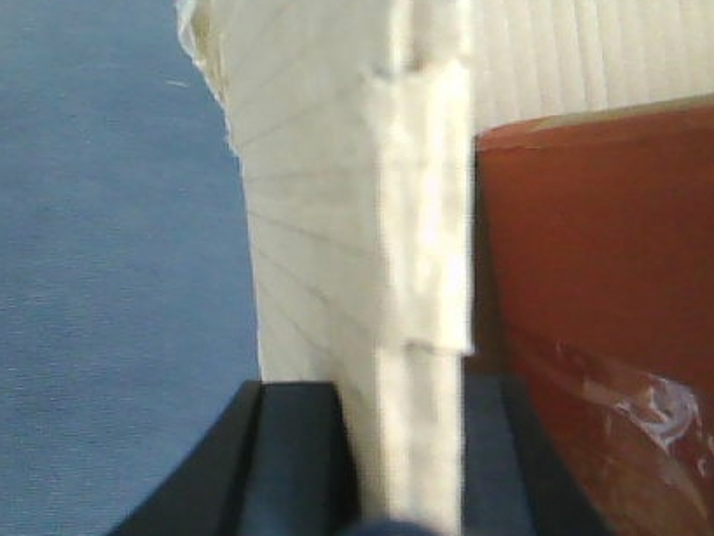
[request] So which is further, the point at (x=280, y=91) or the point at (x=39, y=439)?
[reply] The point at (x=39, y=439) sits farther back.
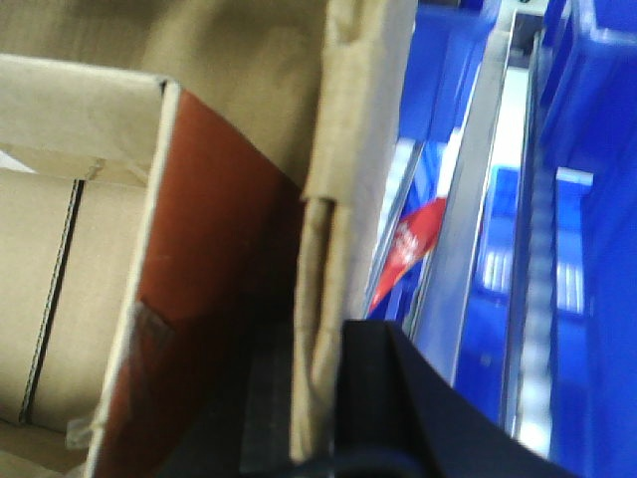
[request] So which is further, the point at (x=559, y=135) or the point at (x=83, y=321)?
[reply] The point at (x=559, y=135) sits farther back.
